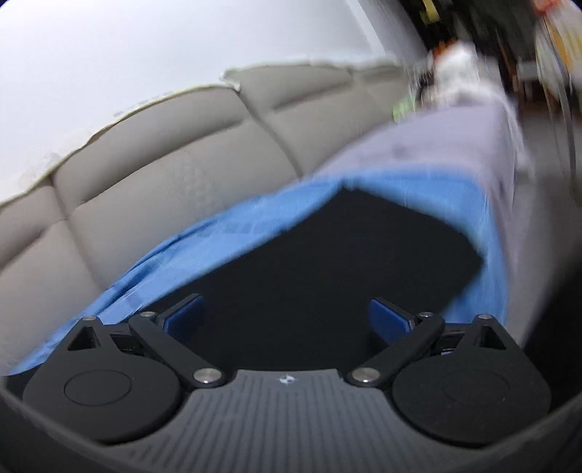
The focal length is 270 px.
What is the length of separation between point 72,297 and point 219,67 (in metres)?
0.868

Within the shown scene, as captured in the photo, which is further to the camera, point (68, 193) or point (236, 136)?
point (236, 136)

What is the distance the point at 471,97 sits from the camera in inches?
31.05

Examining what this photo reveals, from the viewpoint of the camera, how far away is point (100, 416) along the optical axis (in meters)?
0.034

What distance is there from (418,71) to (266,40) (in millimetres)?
996

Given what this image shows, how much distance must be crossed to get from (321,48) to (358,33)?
65.5cm

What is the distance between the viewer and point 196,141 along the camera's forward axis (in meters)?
0.683

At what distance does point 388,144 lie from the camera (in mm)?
671

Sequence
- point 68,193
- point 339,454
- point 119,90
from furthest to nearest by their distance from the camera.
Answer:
point 119,90
point 68,193
point 339,454

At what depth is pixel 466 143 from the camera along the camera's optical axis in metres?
0.441

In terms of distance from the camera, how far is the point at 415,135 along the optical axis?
62.6 cm

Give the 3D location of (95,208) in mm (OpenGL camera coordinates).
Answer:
(-471, 59, -520)

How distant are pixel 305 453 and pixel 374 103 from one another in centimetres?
129.4

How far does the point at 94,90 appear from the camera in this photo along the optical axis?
555 millimetres

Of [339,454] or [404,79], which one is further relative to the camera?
[404,79]

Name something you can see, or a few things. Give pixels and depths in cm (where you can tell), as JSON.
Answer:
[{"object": "pants", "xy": [345, 254]}, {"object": "grey-lilac cover", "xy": [436, 145], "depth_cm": 49.2}, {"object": "sheet", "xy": [236, 225]}]

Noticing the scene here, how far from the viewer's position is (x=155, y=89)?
2.211 ft

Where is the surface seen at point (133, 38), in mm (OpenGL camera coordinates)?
(-530, 660, -609)
